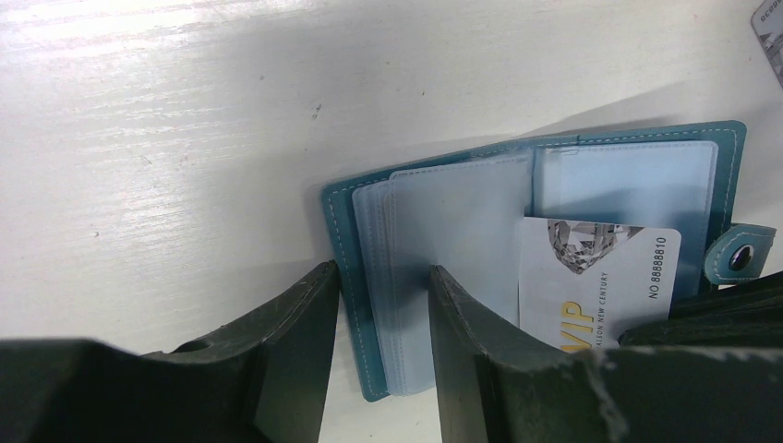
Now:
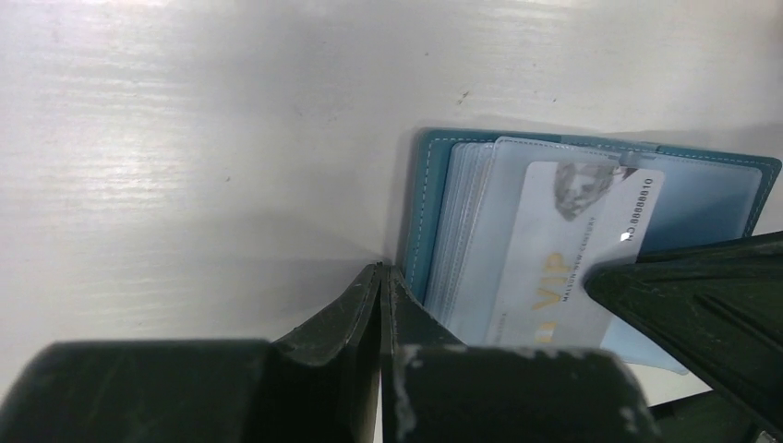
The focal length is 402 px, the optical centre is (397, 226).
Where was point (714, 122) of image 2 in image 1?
[627, 78]
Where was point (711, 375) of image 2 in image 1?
moved
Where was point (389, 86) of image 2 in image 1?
[232, 117]
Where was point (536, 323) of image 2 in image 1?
hidden
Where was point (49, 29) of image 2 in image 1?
out of view
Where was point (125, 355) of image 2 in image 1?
on the gripper
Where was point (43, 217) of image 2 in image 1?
out of view
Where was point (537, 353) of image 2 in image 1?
on the gripper
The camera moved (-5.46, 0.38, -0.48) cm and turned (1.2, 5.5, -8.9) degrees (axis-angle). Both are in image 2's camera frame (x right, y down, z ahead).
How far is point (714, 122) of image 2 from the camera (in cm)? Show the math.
In image 1: (627, 78)
Lens distortion: small
Without the rotation = (627, 78) rotated by (-1.2, -5.5, 8.9) degrees = (595, 127)
Parallax in x = 595 - 714 = -119 px
Pixels from centre = 595 - 397 = 198 px
Depth = (focal length * move right - pixels from centre * move ahead) / parallax = (402 * (-5.46) - 198 * (-0.48)) / (-119) = (-2194.92 - (-95.04)) / (-119) = -2099.88 / (-119) = 17.6 cm
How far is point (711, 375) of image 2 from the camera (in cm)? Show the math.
In image 1: it moved, so can't triangulate
Depth: about 14.1 cm
